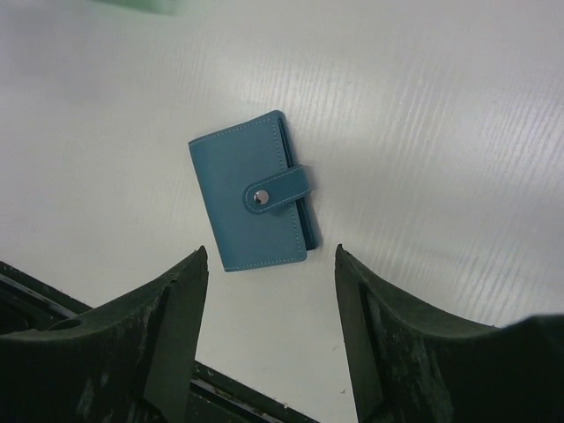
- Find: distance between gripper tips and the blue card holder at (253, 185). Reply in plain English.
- Measured at the fingertips, my distance to the blue card holder is 0.10 m.
